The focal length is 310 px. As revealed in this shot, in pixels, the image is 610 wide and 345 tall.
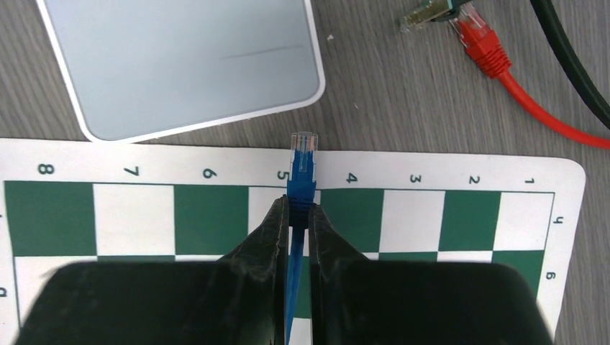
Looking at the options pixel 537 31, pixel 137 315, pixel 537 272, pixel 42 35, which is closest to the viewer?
pixel 137 315

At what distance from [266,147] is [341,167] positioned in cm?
4.1

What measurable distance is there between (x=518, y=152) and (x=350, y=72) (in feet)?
0.368

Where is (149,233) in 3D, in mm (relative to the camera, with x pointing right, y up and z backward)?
(-80, -31, -156)

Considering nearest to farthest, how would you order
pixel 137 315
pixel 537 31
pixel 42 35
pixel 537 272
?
pixel 137 315
pixel 42 35
pixel 537 31
pixel 537 272

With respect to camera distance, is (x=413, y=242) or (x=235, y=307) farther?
(x=413, y=242)

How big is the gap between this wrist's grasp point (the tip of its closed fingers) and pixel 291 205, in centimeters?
1.3

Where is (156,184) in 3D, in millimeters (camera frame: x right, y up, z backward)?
(-74, -5, -153)

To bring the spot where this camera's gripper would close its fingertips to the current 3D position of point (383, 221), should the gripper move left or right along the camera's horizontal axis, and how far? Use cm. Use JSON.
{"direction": "right", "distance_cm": 4.6}

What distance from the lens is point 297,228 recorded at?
0.374 feet

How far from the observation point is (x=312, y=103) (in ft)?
0.523

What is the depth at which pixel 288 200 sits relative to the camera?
0.138m

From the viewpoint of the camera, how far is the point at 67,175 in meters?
0.146

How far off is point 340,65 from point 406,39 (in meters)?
0.038

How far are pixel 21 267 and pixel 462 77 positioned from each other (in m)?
0.245

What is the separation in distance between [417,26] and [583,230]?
0.172m

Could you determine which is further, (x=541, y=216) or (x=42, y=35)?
(x=541, y=216)

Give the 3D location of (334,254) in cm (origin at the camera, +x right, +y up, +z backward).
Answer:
(0.7, -2.2, -8.4)

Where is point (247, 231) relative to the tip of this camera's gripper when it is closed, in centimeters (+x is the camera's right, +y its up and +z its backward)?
(-2.8, -1.3, -1.4)

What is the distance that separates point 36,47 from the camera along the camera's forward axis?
0.137m

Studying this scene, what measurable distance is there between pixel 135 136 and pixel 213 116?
3.8 centimetres

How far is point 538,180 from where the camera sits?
0.612 feet

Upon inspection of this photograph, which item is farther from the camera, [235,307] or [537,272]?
[537,272]

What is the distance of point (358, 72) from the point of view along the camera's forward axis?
0.160 metres

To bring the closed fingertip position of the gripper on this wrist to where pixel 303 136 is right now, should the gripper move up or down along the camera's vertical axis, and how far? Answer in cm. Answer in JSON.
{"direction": "up", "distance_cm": 3.3}

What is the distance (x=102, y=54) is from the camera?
0.460 feet

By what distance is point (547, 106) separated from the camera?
0.592ft
